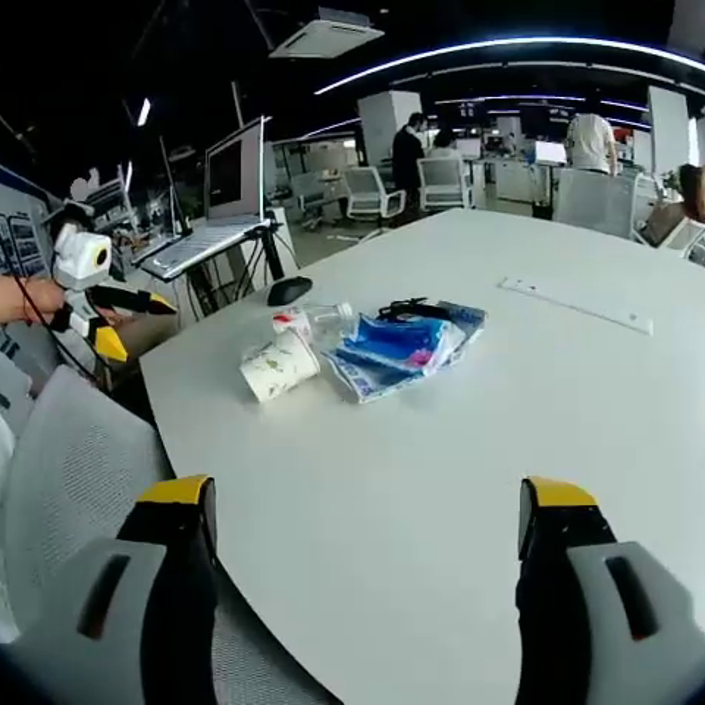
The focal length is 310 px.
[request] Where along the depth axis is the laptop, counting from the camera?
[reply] 65.9 cm
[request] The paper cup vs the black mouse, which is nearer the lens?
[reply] the paper cup
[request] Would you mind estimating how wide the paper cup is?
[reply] 5.7 cm
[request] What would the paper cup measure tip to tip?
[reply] 8.0 cm
